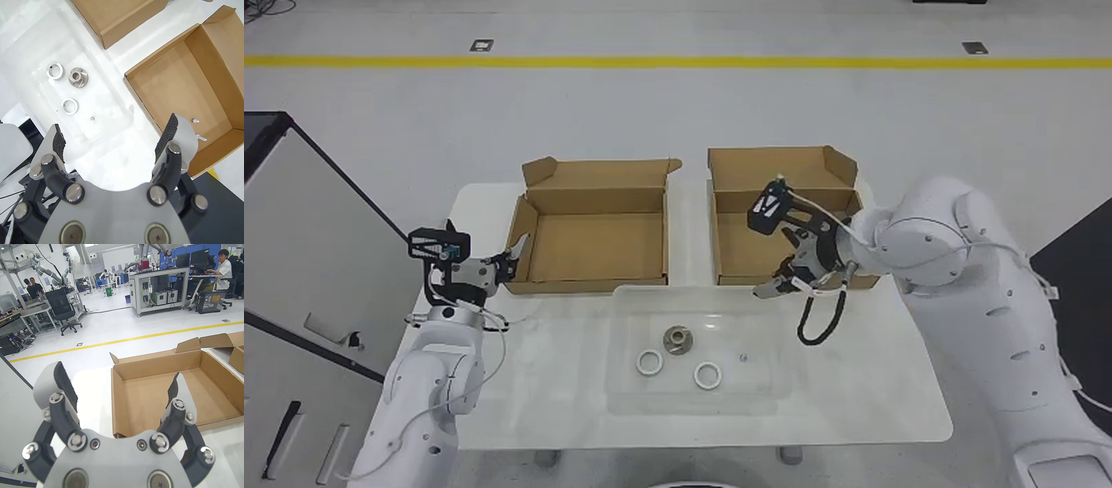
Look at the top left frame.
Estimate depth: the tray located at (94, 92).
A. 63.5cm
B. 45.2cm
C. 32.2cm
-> C
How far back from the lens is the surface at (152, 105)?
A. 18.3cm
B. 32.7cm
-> B
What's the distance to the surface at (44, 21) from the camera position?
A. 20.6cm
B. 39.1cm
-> A
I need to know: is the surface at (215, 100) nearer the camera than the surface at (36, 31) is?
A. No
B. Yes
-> A
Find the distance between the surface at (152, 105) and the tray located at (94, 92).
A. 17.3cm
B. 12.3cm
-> A
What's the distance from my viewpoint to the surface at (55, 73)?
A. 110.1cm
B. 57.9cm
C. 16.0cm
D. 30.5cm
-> D
